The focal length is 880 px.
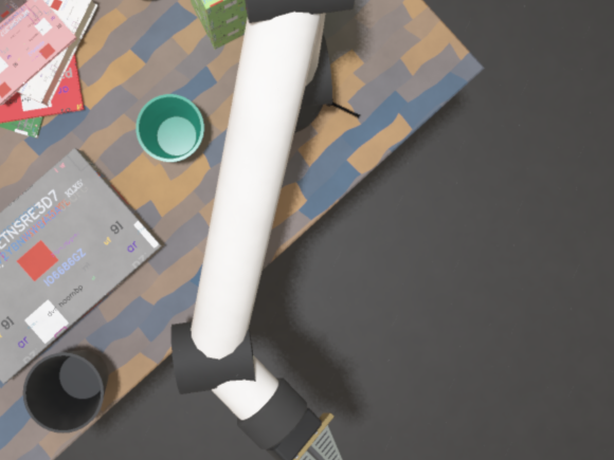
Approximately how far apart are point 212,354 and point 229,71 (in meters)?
0.365

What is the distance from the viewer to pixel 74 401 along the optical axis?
3.427 ft

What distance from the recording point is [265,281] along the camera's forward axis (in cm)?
193.7

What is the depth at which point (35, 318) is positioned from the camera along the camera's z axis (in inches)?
39.67

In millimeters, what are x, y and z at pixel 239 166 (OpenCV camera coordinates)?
(-58, -55, 760)

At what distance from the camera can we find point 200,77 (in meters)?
1.069

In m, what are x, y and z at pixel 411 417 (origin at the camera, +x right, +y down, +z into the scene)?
(0.229, 0.412, 1.958)

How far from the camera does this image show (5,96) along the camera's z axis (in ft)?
3.251

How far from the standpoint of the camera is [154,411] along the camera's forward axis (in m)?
1.923

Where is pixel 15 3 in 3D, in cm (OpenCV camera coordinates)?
(-32.7, -25.4, 97.2)

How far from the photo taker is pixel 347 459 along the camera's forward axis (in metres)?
1.950

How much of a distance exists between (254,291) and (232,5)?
29.7cm

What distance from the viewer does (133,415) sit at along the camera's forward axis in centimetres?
192.0

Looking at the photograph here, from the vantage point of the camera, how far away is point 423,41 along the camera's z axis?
1.086m
